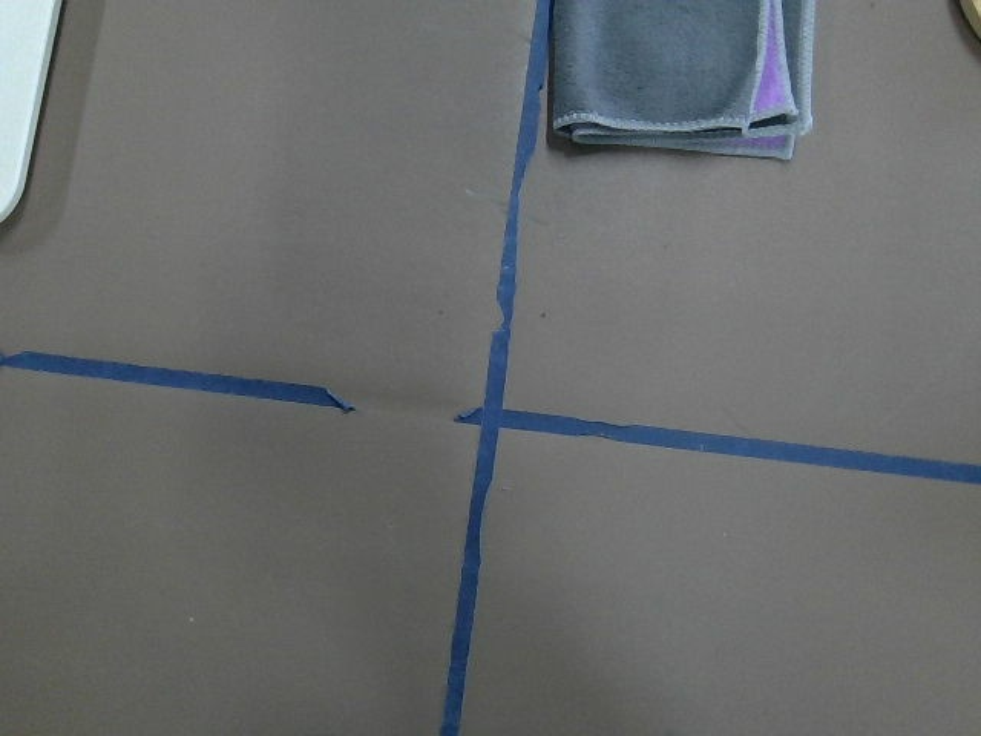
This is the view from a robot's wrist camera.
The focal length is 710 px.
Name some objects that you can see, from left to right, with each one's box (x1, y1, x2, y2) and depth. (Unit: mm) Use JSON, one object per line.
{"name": "blue tape", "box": [0, 351, 354, 412], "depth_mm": 381}
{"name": "white plastic tray", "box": [0, 0, 61, 221], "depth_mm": 386}
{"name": "blue tape", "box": [440, 0, 552, 736], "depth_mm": 383}
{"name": "blue tape", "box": [458, 409, 981, 485], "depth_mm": 378}
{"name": "gray folded cloth", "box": [553, 0, 814, 158], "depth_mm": 365}

